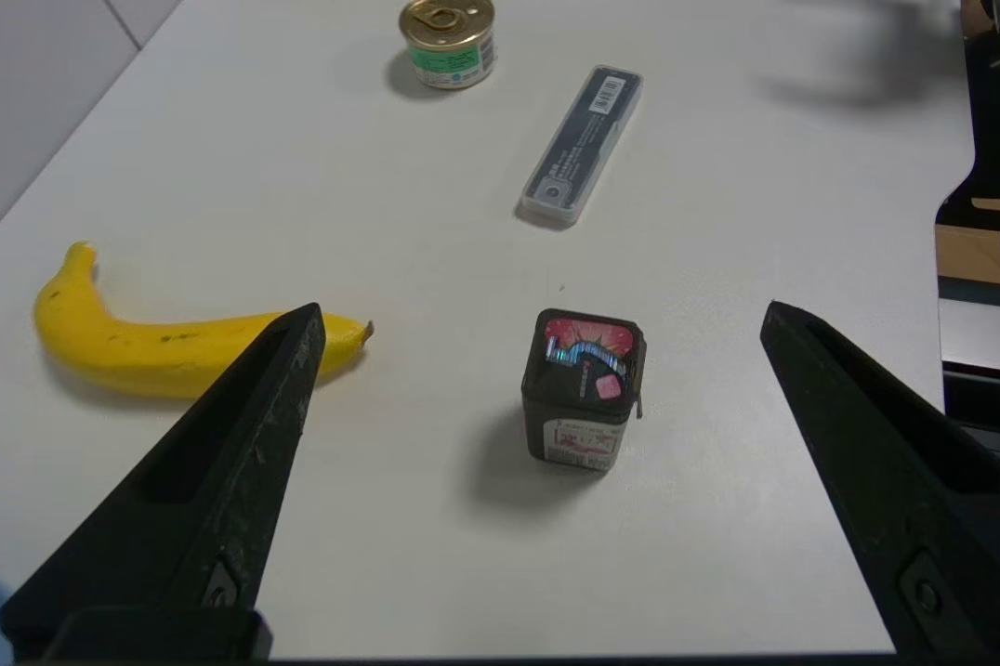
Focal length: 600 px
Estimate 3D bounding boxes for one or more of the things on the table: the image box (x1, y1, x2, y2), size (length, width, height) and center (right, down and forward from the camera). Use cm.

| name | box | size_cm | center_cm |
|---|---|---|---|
| small tin can | [522, 309, 646, 471] | [4.2, 4.2, 8.1] | [3.6, 3.1, 26.1] |

